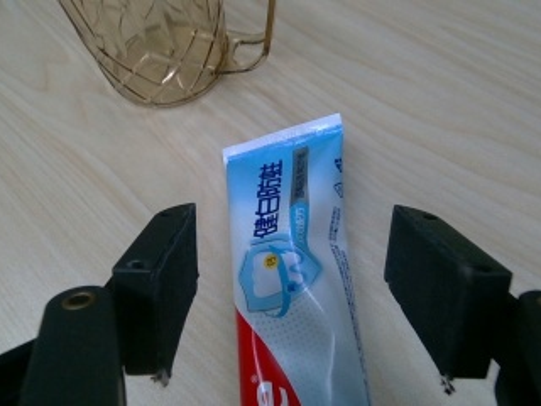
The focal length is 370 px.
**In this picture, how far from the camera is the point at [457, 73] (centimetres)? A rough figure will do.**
Close to 20cm.

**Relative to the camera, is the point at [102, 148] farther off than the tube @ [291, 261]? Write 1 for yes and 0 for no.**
1

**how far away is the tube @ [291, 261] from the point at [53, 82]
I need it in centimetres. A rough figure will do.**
My estimate is 18cm.

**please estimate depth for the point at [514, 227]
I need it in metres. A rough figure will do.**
0.17m from the camera.

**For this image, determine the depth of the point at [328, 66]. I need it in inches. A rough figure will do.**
That's 8in.

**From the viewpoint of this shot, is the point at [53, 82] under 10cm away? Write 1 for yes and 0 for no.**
0

